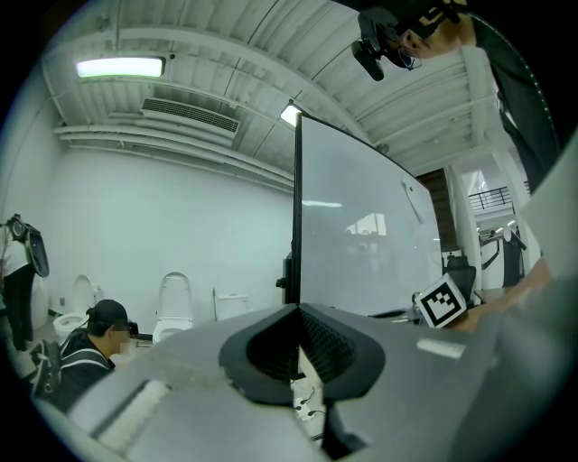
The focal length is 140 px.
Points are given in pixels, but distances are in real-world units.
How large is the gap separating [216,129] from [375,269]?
6.608ft

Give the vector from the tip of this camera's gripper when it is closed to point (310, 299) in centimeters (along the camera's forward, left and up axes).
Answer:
(21.3, -4.0, -11.5)

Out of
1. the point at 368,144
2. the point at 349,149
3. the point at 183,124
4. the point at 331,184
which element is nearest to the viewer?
the point at 331,184

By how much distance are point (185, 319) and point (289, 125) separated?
252.5 cm

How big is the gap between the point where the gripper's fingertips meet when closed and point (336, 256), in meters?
0.29

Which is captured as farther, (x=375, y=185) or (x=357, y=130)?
(x=357, y=130)

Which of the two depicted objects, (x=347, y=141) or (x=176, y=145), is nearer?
(x=347, y=141)

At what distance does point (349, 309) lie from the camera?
35.8 cm

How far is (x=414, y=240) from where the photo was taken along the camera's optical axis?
1.812 feet

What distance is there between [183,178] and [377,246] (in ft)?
7.98

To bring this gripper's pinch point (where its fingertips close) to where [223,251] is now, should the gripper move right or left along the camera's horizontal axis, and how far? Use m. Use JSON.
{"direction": "left", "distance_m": 1.007}

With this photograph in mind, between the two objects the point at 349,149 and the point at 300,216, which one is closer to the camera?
the point at 300,216

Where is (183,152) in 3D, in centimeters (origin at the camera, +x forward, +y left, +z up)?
(158.8, 164.7, 122.7)

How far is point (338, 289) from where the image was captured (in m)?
0.36

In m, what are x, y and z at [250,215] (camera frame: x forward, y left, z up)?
(2.173, 0.669, 0.289)

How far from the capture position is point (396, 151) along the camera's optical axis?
5.163 ft

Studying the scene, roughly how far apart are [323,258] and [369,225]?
0.23 metres

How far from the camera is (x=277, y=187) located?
2.39 meters

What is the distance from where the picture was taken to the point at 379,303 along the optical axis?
0.40 m

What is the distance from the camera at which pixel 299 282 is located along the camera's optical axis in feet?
1.05

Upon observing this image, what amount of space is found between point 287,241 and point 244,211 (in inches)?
36.53

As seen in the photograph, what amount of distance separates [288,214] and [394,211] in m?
2.13

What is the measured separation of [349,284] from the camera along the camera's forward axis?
1.215 ft

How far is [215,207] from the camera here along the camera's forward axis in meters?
1.89

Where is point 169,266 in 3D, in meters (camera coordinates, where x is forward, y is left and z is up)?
(1.440, 1.635, -0.455)

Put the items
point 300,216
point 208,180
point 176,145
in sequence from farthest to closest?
point 208,180, point 176,145, point 300,216

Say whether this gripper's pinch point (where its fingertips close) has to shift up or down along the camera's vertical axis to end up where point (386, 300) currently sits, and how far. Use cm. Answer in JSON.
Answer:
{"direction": "down", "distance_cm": 19.7}
